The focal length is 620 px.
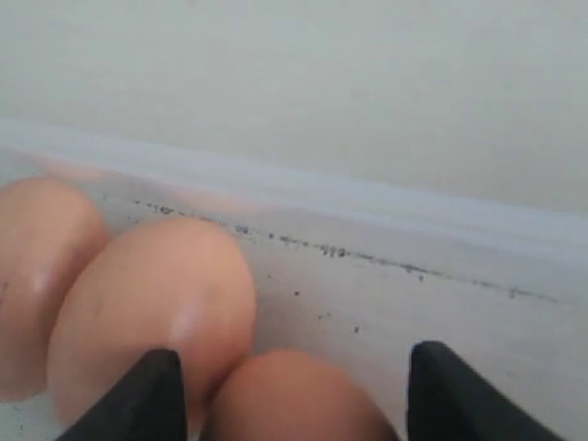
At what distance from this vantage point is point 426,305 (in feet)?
0.494

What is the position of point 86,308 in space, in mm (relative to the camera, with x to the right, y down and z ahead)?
(-43, 18, 131)

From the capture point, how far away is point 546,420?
136 mm

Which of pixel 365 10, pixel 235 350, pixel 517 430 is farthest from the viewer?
pixel 365 10

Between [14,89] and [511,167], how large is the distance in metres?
0.172

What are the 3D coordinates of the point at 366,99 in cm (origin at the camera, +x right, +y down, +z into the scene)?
(2.0, -3.3, 17.0)

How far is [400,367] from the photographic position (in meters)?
0.149

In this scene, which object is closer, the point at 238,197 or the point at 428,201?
the point at 428,201

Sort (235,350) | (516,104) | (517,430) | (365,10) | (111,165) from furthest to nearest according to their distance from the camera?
(111,165), (365,10), (516,104), (235,350), (517,430)

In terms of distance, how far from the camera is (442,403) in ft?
0.320

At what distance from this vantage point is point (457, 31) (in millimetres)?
164

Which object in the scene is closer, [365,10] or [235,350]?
[235,350]

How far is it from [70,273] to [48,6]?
125 millimetres

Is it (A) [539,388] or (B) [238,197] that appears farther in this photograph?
(B) [238,197]

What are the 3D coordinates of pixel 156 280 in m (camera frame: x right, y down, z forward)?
(-0.028, 0.012, 0.129)

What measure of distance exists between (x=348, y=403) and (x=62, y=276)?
0.075 metres

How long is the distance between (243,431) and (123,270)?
44 mm

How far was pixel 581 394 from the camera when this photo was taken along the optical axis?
0.135 meters

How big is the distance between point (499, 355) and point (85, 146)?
14.2 centimetres

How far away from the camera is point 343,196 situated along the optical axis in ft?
0.543

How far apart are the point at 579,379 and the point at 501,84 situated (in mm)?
71

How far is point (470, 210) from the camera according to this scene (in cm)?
15.2

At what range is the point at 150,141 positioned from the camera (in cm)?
19.5
